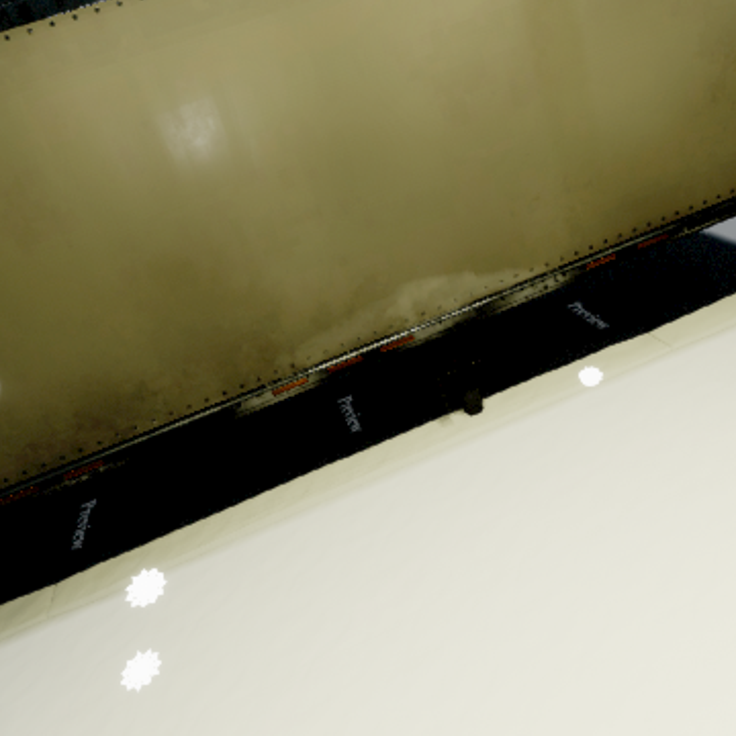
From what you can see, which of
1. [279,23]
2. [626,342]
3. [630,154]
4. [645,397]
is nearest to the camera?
[279,23]

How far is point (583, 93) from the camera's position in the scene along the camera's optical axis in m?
4.10

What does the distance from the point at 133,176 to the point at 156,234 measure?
361 millimetres

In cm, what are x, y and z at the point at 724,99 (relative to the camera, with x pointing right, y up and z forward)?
(253, 191, 437)

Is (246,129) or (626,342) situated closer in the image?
(246,129)

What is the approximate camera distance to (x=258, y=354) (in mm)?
4366

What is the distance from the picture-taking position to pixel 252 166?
382 centimetres

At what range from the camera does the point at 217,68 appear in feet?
11.6

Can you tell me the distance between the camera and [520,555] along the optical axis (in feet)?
13.2

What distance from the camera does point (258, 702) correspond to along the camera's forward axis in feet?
12.5

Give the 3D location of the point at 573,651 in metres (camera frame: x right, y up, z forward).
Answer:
(1.01, -1.36, 3.47)

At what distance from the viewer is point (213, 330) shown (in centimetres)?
421

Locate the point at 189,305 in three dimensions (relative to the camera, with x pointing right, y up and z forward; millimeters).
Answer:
(-1122, 413, 4106)

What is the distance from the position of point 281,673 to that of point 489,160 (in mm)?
3285

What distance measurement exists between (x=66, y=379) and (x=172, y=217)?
121 centimetres

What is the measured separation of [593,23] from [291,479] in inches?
162

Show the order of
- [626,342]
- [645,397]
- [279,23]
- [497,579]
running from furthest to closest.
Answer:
[626,342]
[645,397]
[497,579]
[279,23]

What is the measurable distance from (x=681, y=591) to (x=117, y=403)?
134 inches

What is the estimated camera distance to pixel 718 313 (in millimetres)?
5351

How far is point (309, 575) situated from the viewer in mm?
4421

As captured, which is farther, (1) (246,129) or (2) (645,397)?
(2) (645,397)

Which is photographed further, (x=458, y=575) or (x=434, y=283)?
(x=434, y=283)

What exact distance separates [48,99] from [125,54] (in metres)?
0.49
